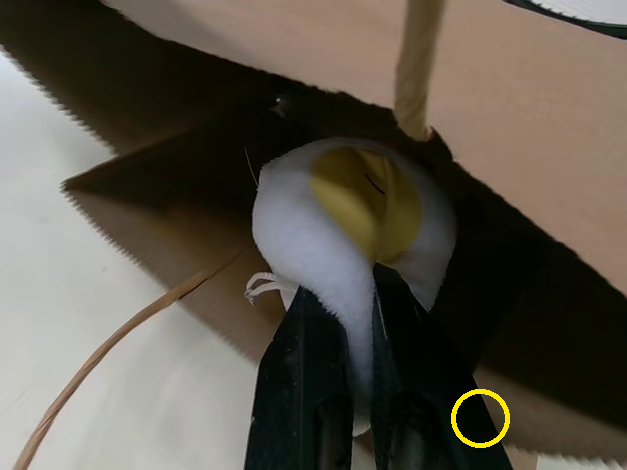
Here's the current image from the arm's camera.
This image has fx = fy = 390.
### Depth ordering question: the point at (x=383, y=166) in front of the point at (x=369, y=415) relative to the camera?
No.

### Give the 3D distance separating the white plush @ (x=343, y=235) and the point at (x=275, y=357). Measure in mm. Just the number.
27

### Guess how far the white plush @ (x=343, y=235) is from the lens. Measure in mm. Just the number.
76

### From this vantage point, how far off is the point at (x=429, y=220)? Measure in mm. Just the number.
105

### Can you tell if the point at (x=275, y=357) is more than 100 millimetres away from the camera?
No.

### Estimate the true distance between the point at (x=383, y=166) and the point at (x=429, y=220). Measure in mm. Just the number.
20

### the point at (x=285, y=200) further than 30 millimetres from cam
Yes.

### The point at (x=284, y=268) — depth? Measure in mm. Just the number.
75

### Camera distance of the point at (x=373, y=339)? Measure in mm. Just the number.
68

